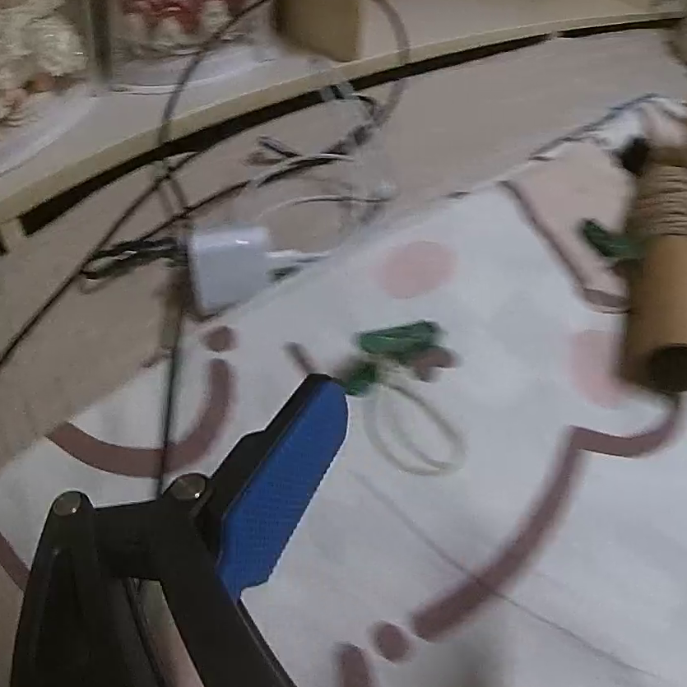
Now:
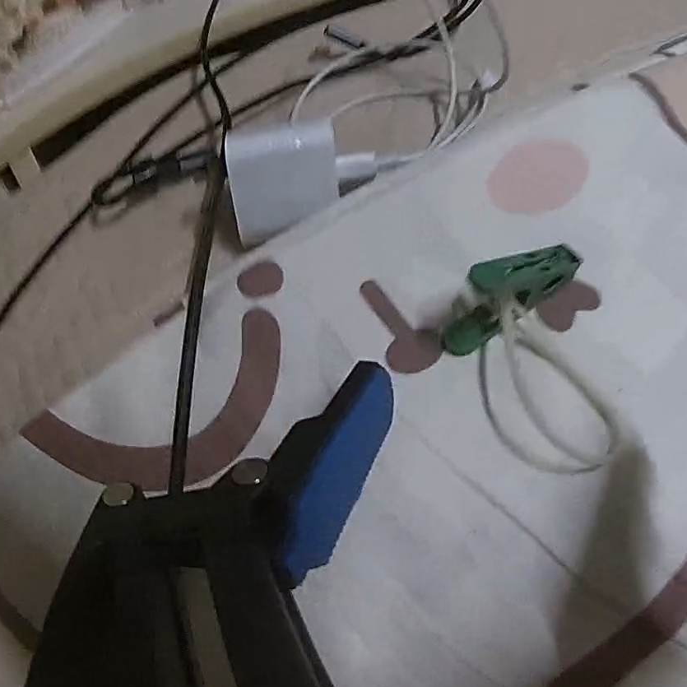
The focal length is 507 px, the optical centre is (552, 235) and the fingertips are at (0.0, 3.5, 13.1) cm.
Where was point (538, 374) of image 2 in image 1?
[407, 410]
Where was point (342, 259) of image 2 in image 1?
[275, 327]
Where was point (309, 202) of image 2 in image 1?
[250, 286]
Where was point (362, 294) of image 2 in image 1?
[288, 351]
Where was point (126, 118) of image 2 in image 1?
[99, 201]
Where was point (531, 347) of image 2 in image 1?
[403, 391]
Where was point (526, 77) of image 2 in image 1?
[420, 183]
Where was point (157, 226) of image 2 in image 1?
[134, 296]
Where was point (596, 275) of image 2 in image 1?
[456, 342]
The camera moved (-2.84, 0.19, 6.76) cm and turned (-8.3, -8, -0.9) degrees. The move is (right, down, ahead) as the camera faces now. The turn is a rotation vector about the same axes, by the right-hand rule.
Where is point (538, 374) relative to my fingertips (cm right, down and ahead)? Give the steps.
Same point in image 1: (407, 410)
Lens distortion: too large to triangulate
Depth by eye: about 14.3 cm
Right of the camera: about -0.4 cm
Down from the camera: about 4.1 cm
Offset = (right, down, depth) - fingertips = (-0.4, 4.1, 14.3) - (0.0, 3.5, 13.1) = (-0.4, 0.6, 1.2) cm
Would the fingertips close on that exact spot? maybe
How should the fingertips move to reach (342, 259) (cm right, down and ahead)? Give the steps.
Same point in image 1: (275, 327)
Lens distortion: too large to triangulate
Depth by eye: about 14.3 cm
Right of the camera: about -6.3 cm
Down from the camera: about 0.7 cm
Offset = (right, down, depth) - fingertips = (-6.3, 0.7, 14.3) - (0.0, 3.5, 13.1) = (-6.3, -2.8, 1.2) cm
Would the fingertips close on that exact spot? no
